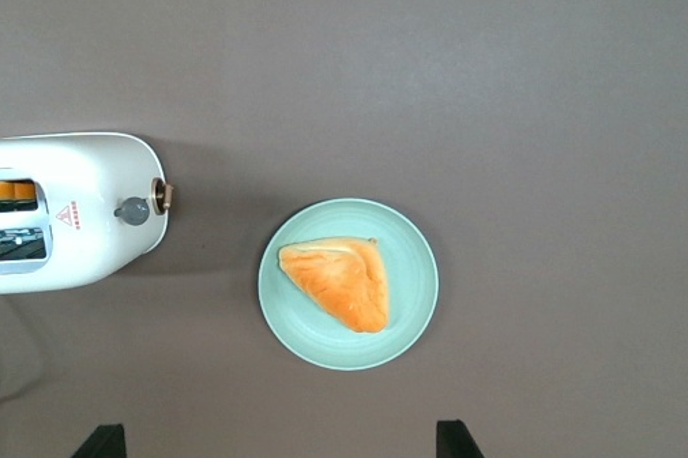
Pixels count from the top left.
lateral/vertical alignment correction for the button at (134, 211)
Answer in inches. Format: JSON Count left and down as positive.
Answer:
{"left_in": 6, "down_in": -1}
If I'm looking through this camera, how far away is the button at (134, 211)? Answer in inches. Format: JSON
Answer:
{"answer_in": 17}
